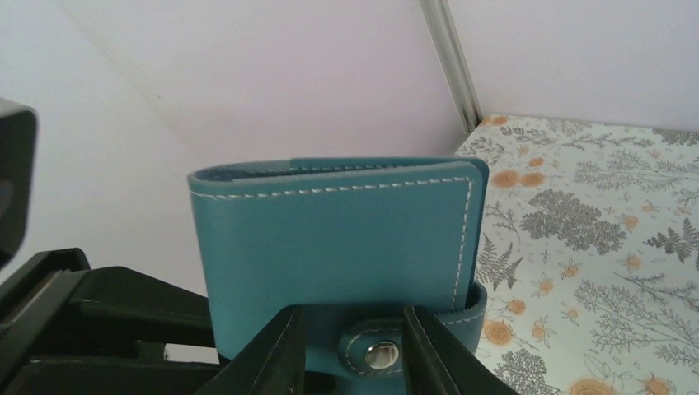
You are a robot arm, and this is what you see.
Depth reading at the point at (396, 347)?
Answer: Roughly 9.9 centimetres
Depth reading at the point at (191, 36)?
Answer: Roughly 39.3 centimetres
Depth reading at the point at (610, 164)?
Answer: Roughly 49.4 centimetres
Depth reading at the point at (385, 359)?
Answer: Roughly 9.9 centimetres
Depth reading at the point at (656, 109)?
Answer: Roughly 48.4 centimetres
Depth reading at the point at (672, 66)?
Answer: Roughly 43.6 centimetres
